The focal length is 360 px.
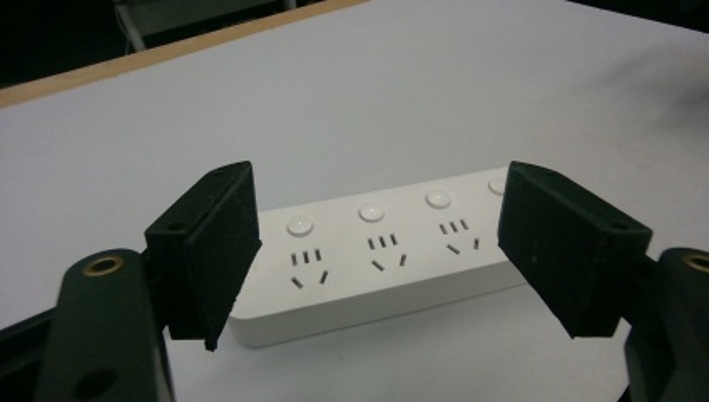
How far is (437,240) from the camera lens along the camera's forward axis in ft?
0.648

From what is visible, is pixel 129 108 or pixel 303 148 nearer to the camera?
pixel 303 148

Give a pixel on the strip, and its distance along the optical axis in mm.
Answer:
(377, 252), 193 mm

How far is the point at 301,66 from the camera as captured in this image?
0.426 m

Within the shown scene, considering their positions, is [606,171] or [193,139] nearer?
[606,171]

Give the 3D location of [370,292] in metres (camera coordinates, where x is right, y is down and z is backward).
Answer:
(0.009, 0.045, -0.177)

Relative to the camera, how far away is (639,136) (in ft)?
1.022

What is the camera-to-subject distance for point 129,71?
0.429 metres

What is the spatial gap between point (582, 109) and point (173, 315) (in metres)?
0.388

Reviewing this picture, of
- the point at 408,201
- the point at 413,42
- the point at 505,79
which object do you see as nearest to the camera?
the point at 408,201

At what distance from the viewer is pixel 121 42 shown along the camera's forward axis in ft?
4.995

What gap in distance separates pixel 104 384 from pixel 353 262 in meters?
0.144

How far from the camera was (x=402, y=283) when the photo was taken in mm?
179

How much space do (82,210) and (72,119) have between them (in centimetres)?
14.6

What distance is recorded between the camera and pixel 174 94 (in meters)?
0.382

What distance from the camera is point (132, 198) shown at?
26.8 centimetres

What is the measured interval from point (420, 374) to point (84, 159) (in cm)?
31.2

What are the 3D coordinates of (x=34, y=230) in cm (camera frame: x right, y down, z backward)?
(-22.0, 2.1, -24.8)
